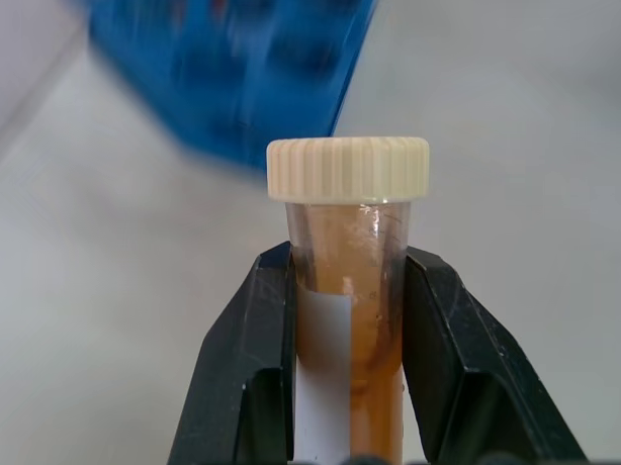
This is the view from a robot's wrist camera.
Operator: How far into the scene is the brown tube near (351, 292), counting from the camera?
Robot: 8.0 cm
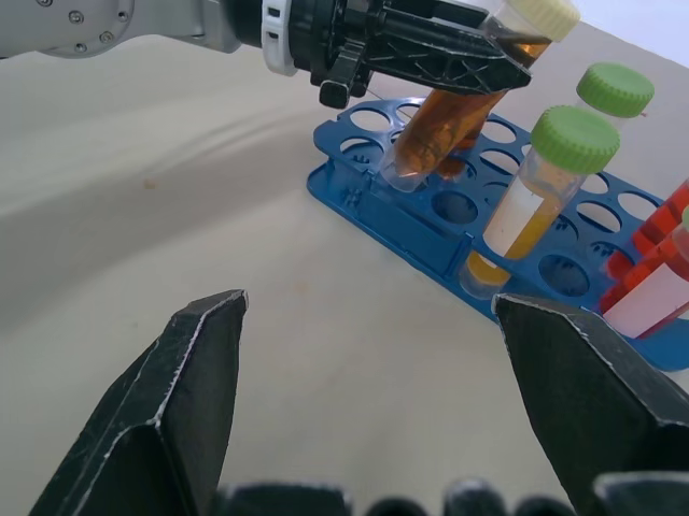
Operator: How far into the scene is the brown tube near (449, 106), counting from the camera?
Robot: 23.1 cm
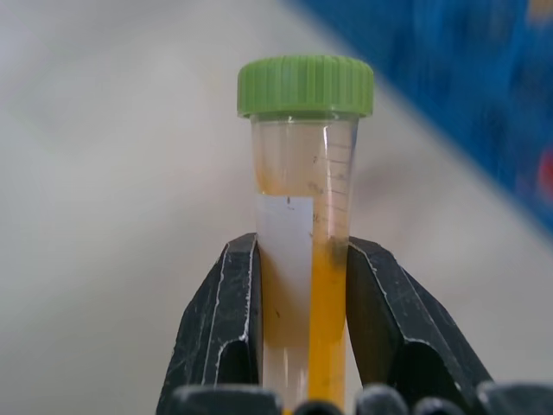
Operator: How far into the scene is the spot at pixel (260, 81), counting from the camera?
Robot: 7.5 cm
